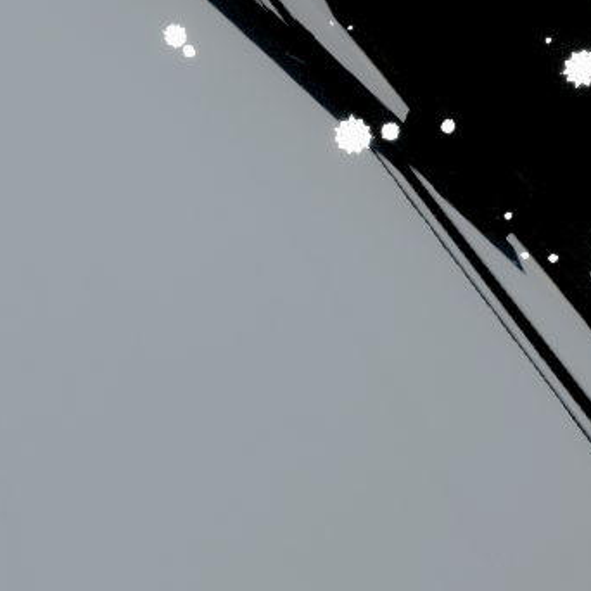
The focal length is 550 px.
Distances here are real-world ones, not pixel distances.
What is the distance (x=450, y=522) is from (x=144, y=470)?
2759 millimetres

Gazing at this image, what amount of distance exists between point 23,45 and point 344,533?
14.8 feet

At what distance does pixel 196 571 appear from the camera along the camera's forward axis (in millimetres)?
2905

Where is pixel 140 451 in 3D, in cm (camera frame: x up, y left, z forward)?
(-81, 84, 304)

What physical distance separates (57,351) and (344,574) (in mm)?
2155

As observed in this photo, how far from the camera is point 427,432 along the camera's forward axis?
531 centimetres

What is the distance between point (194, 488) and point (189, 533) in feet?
0.76

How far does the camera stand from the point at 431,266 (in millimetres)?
8261

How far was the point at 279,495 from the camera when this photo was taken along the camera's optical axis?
3.57 meters

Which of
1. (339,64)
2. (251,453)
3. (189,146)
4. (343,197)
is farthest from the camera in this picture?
(339,64)

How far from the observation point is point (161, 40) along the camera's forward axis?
6.45 meters

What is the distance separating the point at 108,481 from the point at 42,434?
0.40 m

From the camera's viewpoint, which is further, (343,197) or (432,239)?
(432,239)

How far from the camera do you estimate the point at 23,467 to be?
255 cm

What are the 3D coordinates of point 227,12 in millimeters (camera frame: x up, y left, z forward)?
(5014, 1213, 9113)

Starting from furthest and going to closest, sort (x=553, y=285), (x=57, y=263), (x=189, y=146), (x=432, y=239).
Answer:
1. (x=553, y=285)
2. (x=432, y=239)
3. (x=189, y=146)
4. (x=57, y=263)

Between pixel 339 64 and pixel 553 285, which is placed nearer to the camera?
pixel 339 64

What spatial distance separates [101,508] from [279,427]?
1.47 meters

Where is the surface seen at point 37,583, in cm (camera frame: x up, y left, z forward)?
(-115, 106, 236)

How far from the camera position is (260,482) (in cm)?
352

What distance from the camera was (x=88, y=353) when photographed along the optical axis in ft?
10.3

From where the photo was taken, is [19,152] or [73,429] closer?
[73,429]

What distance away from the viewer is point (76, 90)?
14.9ft
